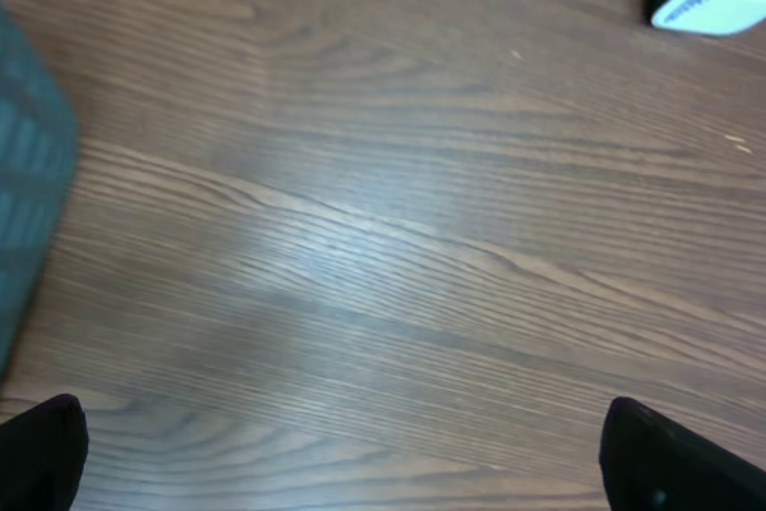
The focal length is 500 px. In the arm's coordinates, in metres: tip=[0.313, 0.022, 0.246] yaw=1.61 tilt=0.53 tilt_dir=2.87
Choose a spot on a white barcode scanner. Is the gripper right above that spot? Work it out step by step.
White barcode scanner: at (705, 3)
Going straight down, the gripper lands at: (270, 314)
Offset right in the image: about 0.318 m
Offset up in the image: about 0.235 m
Image right, in the arm's axes = (cos(yaw), sin(yaw)) = (cos(1.61), sin(1.61)) = (-0.039, 0.999)
Image up, in the arm's axes = (-sin(yaw), cos(yaw)) = (-0.999, -0.039)
Move = offset right * image right + offset up * image up = 0.318 * (-0.039, 0.999) + 0.235 * (-0.999, -0.039) = (-0.247, 0.309) m
Target = tip + move = (0.313, 0.022) + (-0.247, 0.309) = (0.066, 0.331) m
Distance to move = sqrt((-0.247)^2 + 0.309^2) = 0.396 m
Lined up (within 0.02 m)? 0.396 >= 0.02, so no
